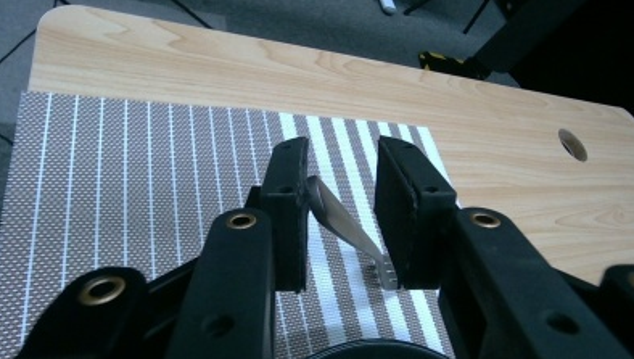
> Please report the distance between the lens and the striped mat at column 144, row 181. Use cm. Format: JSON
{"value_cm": 20.1}
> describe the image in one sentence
A robot gripper's two fingers are positioned around a shiny metal utensil above a striped placemat on a light wood table.
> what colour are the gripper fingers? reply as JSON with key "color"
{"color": "black"}
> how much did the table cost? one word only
Unknown
